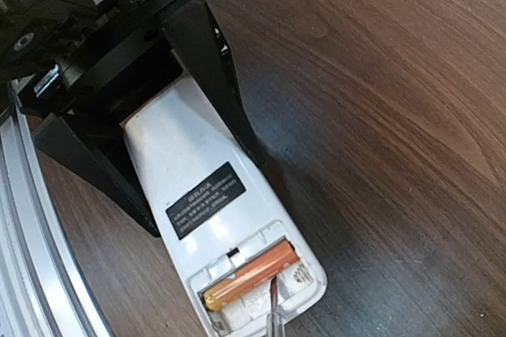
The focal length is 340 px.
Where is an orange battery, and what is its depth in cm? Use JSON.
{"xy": [281, 255], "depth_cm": 12.9}
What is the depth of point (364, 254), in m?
0.20
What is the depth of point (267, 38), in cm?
26.6
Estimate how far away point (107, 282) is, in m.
0.21
